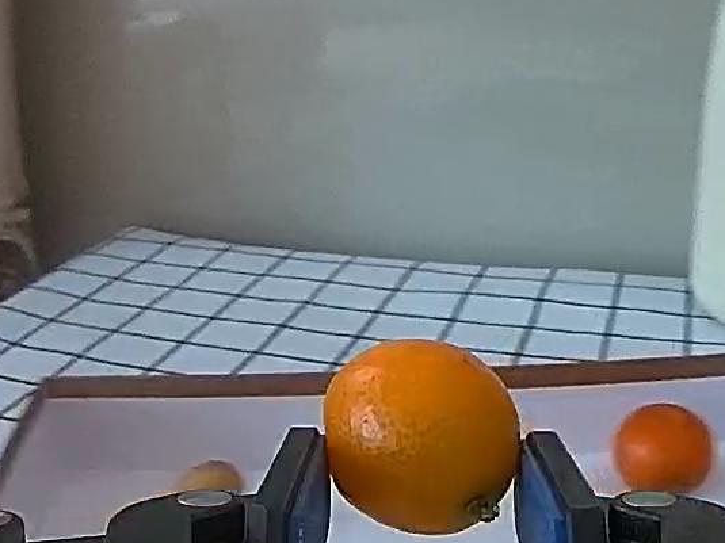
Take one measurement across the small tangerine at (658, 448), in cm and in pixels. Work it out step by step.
Real size ≈ 4.5 cm
Edges: (610, 448), (716, 448)
Apparent size = 716 − 610 = 106 px
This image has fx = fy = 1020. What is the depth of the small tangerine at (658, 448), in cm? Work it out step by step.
Distance from the camera = focal length × real size ÷ apparent size = 1020 × 4.5 ÷ 106 = 43.3 cm
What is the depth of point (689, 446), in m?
0.40
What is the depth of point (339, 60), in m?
0.73
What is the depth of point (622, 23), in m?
0.67
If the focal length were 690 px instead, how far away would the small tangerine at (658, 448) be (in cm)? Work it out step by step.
Distance from the camera = focal length × real size ÷ apparent size = 690 × 4.5 ÷ 106 = 29.3 cm
